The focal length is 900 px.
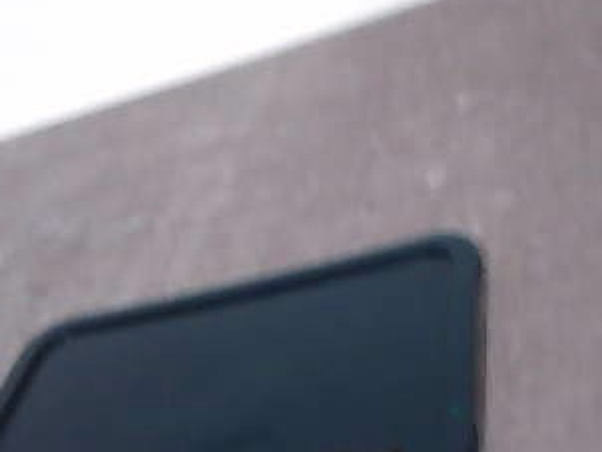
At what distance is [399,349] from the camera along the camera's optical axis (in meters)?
0.395

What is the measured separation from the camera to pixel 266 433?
38.6cm

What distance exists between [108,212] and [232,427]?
11.34 inches

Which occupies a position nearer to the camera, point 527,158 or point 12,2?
point 527,158

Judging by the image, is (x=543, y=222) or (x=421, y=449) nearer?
(x=421, y=449)

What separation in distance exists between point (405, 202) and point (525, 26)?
0.198 m

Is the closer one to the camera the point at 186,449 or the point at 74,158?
the point at 186,449

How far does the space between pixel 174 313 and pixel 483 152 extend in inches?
7.68

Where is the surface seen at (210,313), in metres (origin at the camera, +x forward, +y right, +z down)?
(0.479, -0.048, 0.046)

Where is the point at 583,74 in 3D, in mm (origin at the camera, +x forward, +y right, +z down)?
(533, 169, -91)

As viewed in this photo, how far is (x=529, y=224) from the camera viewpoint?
1.439 ft

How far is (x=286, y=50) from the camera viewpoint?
0.770m

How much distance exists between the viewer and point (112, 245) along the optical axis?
603mm

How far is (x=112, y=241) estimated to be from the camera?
23.86 inches

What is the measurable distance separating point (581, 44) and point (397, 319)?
25.7 cm

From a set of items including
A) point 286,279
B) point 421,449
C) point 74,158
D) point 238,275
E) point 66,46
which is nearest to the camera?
point 421,449

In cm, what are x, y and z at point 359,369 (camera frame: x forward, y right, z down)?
(39.5, 2.6, 6.4)

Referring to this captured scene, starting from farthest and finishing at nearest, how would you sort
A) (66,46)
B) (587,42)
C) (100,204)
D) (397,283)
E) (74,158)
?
1. (66,46)
2. (74,158)
3. (100,204)
4. (587,42)
5. (397,283)

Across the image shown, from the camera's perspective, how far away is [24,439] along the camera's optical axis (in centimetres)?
45.8

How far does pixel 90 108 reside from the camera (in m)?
0.846

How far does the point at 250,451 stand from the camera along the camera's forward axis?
382 millimetres

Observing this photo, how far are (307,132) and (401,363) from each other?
0.886 ft

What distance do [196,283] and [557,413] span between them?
24.0 cm
